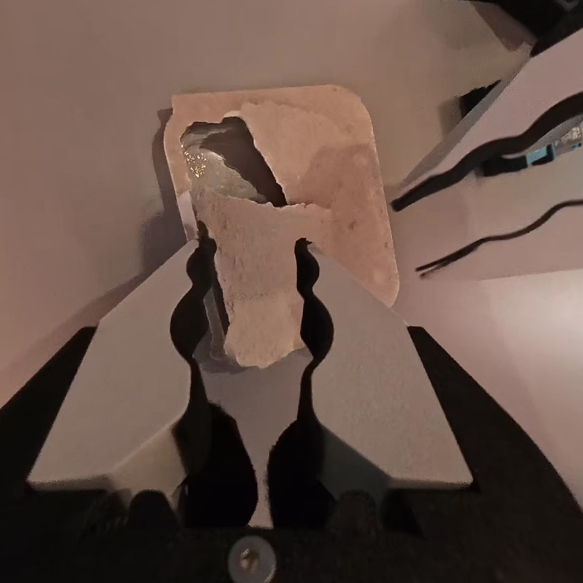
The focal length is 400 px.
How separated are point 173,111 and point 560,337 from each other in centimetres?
33.7

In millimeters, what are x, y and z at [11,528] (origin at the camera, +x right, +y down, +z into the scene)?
(-40, 34, 54)

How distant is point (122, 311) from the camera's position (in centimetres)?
9.7

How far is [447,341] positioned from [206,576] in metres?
0.255

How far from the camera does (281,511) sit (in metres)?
0.215

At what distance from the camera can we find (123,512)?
63 mm

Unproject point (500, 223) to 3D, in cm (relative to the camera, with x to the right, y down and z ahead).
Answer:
(14.8, -5.0, 29.7)

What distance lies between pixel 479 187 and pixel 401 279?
0.094 metres

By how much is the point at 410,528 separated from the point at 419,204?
225mm

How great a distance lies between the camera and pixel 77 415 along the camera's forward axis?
0.070 m

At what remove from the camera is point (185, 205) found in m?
0.175

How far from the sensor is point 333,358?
8.7 centimetres

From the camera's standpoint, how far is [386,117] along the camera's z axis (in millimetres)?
242

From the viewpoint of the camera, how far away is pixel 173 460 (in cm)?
6.7

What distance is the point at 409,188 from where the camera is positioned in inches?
6.44

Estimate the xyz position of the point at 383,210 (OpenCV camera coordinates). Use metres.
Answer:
(0.052, -0.048, 0.234)

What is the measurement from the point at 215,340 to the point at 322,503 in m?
0.113

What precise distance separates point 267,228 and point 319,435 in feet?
0.426
